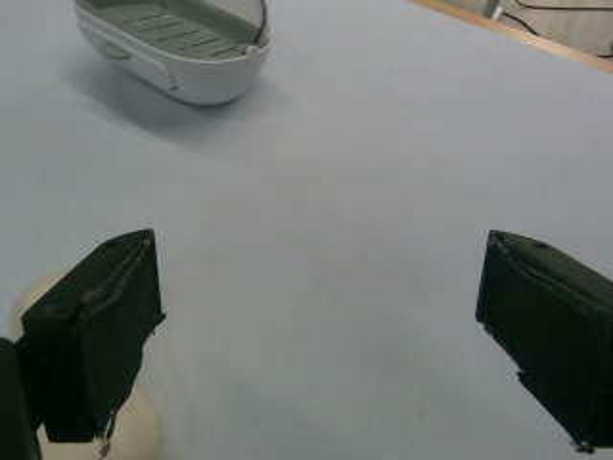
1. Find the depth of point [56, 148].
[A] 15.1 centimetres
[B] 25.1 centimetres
B
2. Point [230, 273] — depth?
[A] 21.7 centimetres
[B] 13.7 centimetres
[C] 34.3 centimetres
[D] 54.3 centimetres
A
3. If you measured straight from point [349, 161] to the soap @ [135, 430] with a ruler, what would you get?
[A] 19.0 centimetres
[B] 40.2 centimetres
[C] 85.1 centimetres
A
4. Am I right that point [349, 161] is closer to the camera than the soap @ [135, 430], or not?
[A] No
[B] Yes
A
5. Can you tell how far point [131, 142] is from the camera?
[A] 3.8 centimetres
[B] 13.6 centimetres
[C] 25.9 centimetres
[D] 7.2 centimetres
C
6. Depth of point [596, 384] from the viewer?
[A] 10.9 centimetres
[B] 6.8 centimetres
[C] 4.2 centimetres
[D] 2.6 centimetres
B
